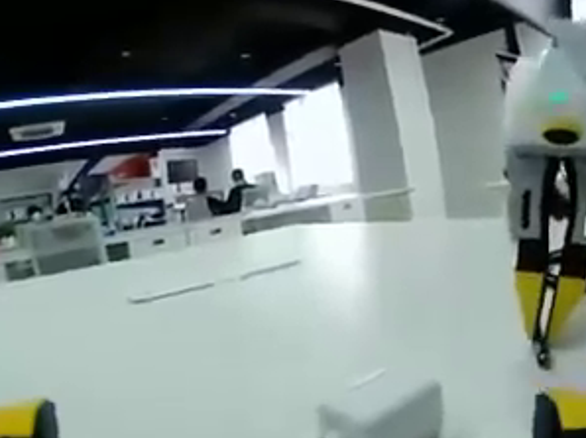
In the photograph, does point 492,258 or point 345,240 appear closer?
point 492,258

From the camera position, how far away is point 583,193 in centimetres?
23.0

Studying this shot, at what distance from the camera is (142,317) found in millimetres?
495

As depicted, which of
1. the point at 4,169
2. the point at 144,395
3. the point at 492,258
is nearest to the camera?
the point at 144,395

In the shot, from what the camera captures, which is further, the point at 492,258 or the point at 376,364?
the point at 492,258

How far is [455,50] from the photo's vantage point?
5.023 meters

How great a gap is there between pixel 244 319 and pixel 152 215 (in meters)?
6.001

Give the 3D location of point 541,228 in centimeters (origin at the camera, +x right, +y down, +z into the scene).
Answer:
(17.1, 0.7, 24.9)

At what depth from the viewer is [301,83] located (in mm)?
5959

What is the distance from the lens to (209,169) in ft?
21.079

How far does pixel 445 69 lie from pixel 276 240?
5.109m

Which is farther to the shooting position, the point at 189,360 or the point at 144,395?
the point at 189,360

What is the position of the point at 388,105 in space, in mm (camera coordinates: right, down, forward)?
(1103, -1313, 4578)

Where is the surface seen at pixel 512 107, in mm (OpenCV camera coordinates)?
(138, -70, 227)

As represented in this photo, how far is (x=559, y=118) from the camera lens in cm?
19.7

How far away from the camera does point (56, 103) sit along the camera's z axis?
470.7 cm

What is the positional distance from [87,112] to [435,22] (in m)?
4.887

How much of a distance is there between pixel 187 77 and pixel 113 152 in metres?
1.931

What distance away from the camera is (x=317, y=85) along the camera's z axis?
5.952 m

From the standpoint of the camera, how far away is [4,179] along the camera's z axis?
548.1cm

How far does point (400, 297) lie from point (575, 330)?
0.205 m

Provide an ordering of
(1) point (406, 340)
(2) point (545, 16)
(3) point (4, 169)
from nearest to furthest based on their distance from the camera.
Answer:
(1) point (406, 340) < (2) point (545, 16) < (3) point (4, 169)

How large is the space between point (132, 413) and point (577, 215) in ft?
1.065
